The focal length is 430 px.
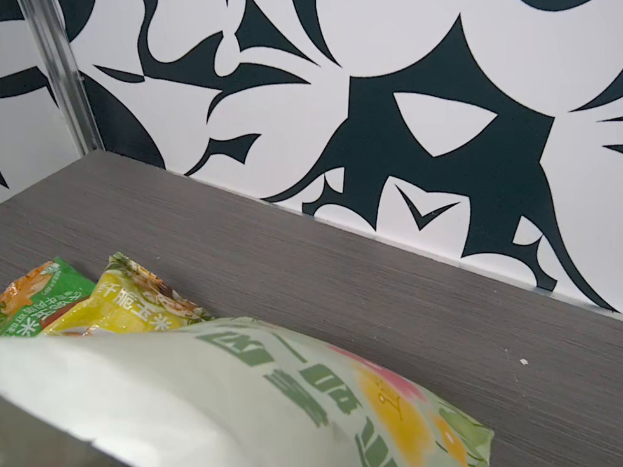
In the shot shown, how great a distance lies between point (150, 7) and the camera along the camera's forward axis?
0.620 meters

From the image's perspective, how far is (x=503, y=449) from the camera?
0.340m

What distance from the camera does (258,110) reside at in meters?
0.615

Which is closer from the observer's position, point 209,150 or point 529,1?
point 529,1

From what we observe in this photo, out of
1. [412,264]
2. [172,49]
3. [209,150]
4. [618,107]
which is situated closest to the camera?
[618,107]

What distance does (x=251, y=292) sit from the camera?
0.498 meters

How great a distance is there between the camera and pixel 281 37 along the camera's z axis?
547 millimetres

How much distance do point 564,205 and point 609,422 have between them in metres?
0.221

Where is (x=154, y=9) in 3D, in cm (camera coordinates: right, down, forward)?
(-20.4, -27.2, 61.9)

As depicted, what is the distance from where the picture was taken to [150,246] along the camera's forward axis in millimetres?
565

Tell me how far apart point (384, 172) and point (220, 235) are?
228mm

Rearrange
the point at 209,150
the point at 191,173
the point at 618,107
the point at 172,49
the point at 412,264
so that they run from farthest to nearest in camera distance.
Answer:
the point at 191,173 → the point at 209,150 → the point at 172,49 → the point at 412,264 → the point at 618,107

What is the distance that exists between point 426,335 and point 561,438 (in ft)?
0.497

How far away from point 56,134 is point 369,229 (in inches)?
21.58

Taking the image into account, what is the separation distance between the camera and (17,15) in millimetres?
688

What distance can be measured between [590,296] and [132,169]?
26.89 inches

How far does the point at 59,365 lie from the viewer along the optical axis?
8.3 cm

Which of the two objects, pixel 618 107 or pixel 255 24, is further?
pixel 255 24

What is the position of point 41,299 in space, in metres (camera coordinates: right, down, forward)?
(-0.271, 0.065, 0.450)

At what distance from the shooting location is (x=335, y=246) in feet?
1.831

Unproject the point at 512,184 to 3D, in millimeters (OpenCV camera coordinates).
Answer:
(232, -51, 485)

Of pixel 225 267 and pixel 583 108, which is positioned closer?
pixel 583 108

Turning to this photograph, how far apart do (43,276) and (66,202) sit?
197 mm
